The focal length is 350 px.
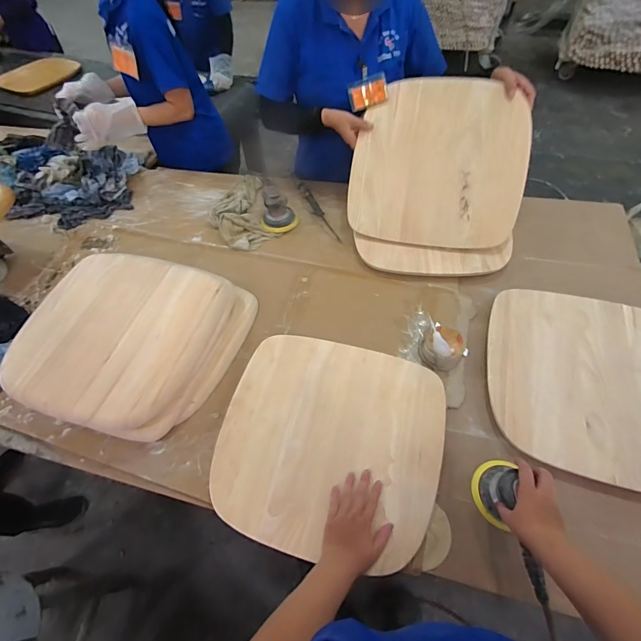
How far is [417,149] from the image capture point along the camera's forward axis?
94.7cm

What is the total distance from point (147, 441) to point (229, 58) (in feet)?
6.46

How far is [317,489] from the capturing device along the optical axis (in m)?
0.67

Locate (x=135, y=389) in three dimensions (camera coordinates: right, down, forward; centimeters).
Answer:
(-37.0, 13.9, 69.9)

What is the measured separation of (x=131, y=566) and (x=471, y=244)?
1.66 m

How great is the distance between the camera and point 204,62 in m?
1.88

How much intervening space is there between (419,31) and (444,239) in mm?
589

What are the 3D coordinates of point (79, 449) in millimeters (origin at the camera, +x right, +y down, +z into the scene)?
(-536, 288, 774)

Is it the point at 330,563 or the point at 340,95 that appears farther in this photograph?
the point at 340,95

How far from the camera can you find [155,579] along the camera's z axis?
1327 mm

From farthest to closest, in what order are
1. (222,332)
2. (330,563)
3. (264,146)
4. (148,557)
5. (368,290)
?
1. (264,146)
2. (148,557)
3. (368,290)
4. (222,332)
5. (330,563)

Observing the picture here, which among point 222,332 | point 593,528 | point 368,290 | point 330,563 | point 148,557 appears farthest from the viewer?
point 148,557

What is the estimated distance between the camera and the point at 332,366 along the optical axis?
0.80 m

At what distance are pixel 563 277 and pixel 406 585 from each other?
1.08m

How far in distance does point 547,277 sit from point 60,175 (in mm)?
1616

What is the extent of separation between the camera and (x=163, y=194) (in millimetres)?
1213

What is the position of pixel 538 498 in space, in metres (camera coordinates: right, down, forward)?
(0.344, 0.282, 0.565)

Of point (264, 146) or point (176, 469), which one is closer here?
point (176, 469)

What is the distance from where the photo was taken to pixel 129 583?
1.32m

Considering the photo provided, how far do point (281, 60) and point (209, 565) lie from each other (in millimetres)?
1712

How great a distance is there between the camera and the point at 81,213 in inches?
46.02

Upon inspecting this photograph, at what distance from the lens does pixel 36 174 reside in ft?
4.04

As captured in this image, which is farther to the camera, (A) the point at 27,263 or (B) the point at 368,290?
(A) the point at 27,263
